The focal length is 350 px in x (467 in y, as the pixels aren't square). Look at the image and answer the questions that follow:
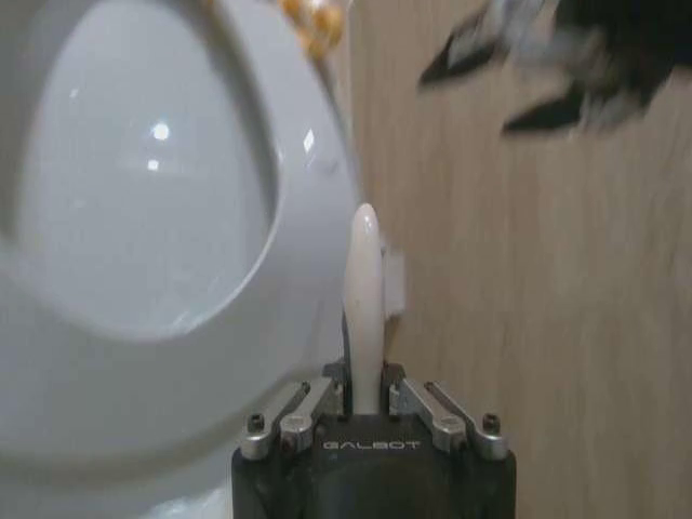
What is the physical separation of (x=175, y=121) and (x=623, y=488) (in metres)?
0.578

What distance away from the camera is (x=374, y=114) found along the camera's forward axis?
801mm

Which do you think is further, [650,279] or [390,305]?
[390,305]

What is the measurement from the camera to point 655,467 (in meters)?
0.383

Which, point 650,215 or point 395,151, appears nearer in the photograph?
point 650,215

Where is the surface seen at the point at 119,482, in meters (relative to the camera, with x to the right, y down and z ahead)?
(-0.165, 0.119, 0.253)

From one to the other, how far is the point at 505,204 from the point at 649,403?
0.258m

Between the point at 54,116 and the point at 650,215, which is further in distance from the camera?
the point at 650,215

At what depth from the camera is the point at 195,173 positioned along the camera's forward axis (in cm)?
33.5

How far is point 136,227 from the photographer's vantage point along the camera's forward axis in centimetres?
29.8

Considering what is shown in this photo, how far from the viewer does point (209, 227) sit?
1.082 feet

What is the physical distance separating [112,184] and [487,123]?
0.524 m

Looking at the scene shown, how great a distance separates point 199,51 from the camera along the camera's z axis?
369 millimetres

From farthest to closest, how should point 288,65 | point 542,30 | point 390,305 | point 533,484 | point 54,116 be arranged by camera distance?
1. point 390,305
2. point 533,484
3. point 288,65
4. point 54,116
5. point 542,30

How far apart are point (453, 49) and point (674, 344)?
0.369 m

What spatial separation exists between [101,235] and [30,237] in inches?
1.65

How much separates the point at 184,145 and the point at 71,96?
89 millimetres

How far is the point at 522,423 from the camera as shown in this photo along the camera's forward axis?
50.3 cm

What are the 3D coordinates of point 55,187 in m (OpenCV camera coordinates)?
(-0.228, -0.045, 0.274)

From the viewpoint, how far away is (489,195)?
0.565 metres

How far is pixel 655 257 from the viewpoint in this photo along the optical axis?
1.287 feet

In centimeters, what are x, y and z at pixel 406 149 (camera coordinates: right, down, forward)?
(11.9, -17.5, 71.8)

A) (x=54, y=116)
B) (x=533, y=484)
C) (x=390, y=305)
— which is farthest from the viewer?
(x=390, y=305)
